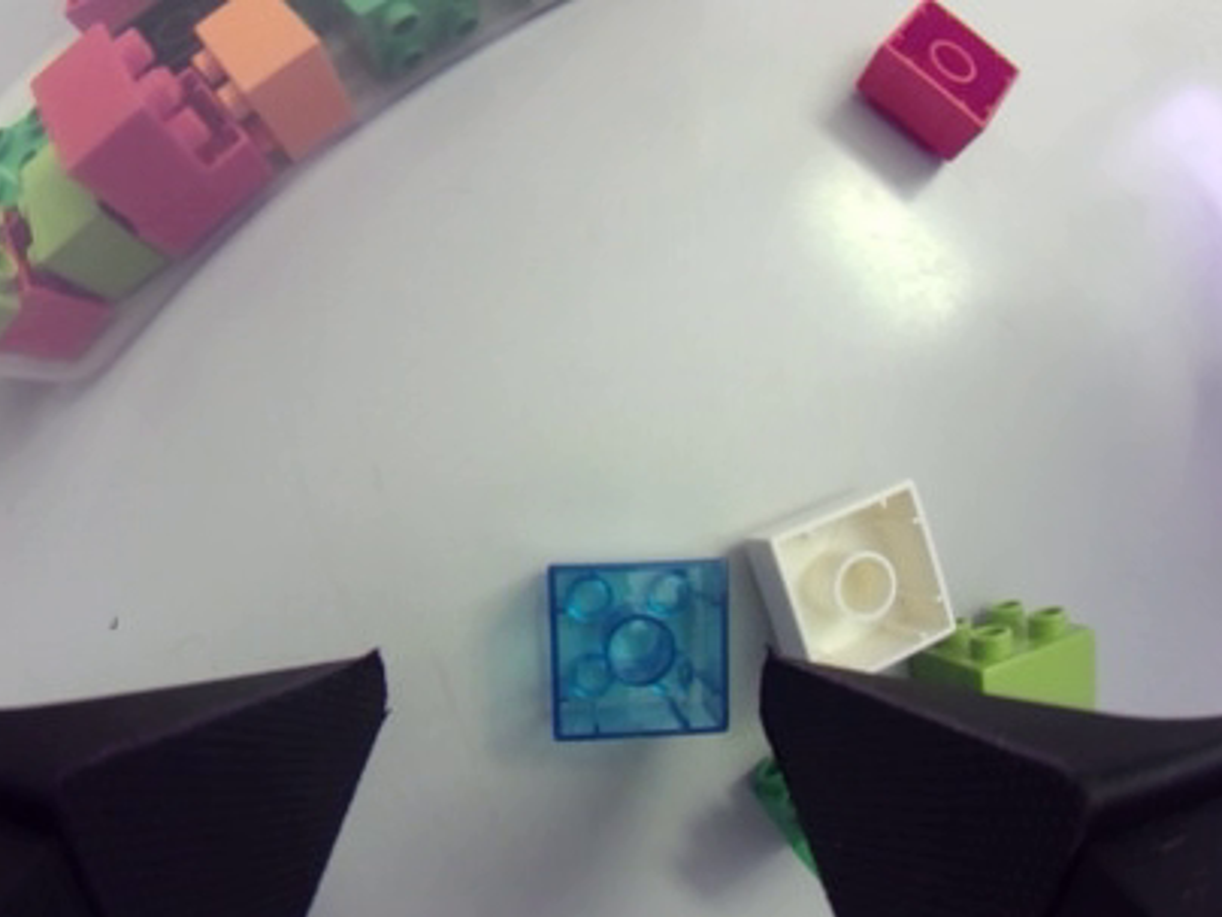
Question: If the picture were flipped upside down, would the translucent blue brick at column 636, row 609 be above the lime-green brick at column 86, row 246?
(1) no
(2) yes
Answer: 2

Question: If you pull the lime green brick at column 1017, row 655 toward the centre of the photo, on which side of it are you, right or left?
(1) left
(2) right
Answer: 1

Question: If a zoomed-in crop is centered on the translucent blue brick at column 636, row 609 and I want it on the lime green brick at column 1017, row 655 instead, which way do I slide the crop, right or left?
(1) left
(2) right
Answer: 2

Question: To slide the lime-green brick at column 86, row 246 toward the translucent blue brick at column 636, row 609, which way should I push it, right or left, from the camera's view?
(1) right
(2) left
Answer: 1

